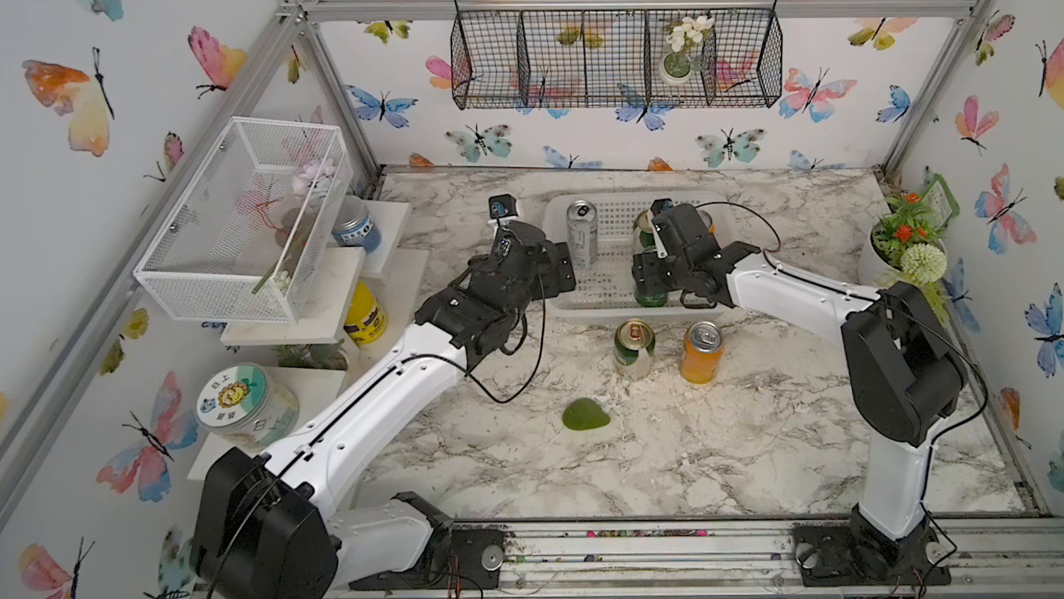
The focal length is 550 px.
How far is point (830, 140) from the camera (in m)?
1.193
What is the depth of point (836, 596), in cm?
72.5
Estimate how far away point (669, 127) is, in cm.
117.5
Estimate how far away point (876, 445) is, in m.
0.580
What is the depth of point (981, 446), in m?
0.854
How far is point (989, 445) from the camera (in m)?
0.855
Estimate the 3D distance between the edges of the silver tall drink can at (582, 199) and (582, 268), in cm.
14.0
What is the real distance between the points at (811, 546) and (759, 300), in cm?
39.1
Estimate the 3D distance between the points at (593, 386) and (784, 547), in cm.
35.9
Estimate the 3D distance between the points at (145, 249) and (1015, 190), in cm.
121.8
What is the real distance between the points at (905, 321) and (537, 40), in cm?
74.4
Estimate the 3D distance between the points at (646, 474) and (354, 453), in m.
0.510
